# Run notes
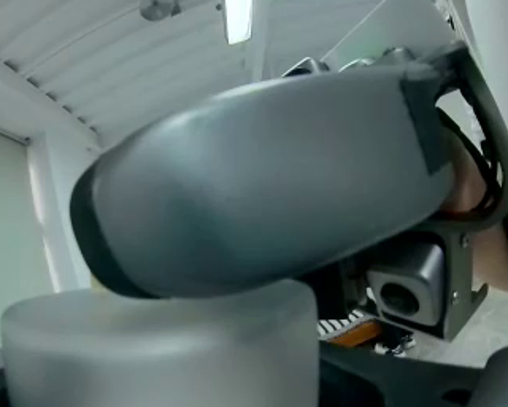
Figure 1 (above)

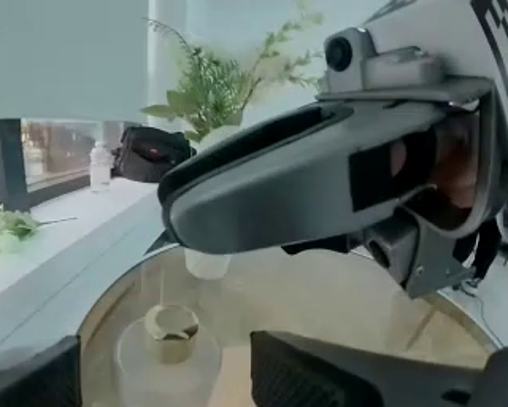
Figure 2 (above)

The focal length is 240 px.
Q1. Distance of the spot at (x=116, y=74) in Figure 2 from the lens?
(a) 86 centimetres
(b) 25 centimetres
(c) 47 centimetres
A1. a

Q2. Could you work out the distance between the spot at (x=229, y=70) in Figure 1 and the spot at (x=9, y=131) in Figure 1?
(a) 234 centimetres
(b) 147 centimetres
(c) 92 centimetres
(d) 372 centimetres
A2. a

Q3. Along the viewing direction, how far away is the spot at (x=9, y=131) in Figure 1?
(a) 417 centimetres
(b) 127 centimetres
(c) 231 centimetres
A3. b

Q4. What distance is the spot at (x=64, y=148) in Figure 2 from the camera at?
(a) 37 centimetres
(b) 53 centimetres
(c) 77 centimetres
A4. c

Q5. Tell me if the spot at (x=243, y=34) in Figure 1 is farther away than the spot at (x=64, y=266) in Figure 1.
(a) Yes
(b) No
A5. a

